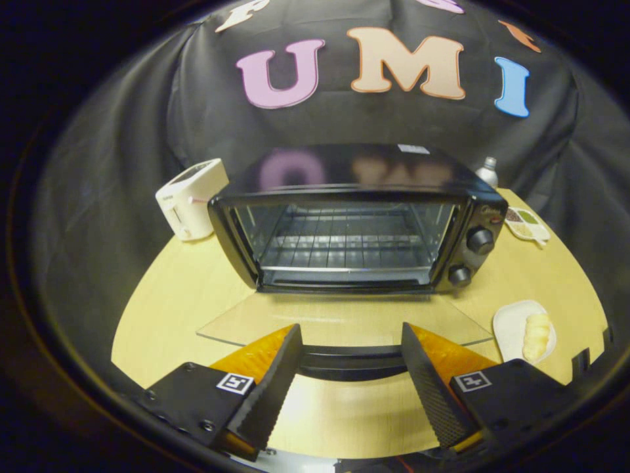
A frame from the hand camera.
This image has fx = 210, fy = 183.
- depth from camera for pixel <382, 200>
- ~20.2 centimetres
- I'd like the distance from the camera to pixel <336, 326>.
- ~29.3 centimetres
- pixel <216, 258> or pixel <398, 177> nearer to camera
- pixel <398, 177>
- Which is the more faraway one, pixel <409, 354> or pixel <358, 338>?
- pixel <358, 338>
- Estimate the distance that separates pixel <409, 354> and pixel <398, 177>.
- ~20.3 centimetres
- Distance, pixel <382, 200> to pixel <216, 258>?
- ~38.5 centimetres
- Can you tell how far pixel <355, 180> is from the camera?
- ~22.3 centimetres
